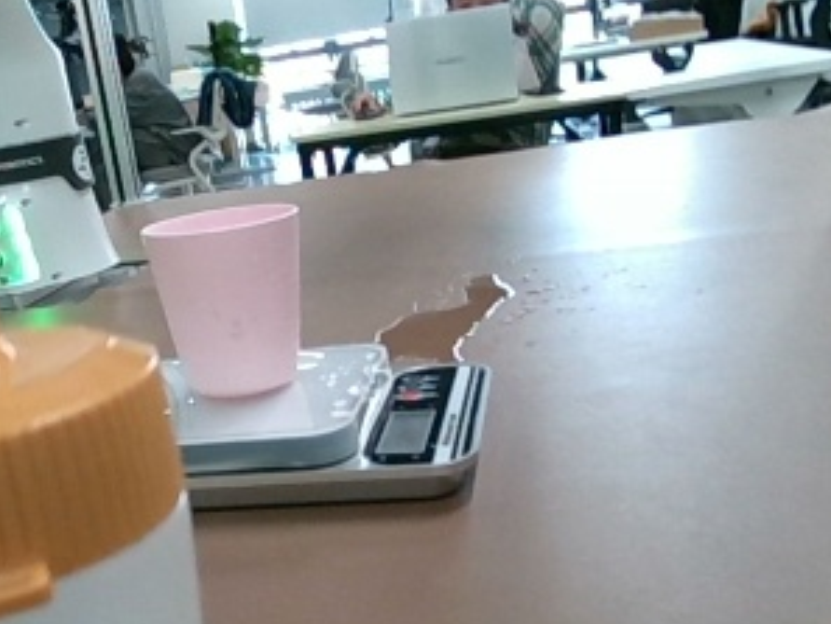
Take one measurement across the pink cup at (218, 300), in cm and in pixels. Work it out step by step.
Actual size ≈ 6.5 cm
Edges: (160, 300), (297, 300)
Size in pixels = 297 - 160 = 137 px
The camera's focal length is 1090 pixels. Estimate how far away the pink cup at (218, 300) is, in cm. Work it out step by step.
Depth = focal length · actual size / size in pixels = 1090 · 6.5 / 137 = 51.7 cm
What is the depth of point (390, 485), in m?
0.468
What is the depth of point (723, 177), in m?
1.144
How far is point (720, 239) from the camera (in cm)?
87.1
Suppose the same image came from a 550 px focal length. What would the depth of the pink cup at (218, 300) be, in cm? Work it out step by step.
Depth = focal length · actual size / size in pixels = 550 · 6.5 / 137 = 26.1 cm
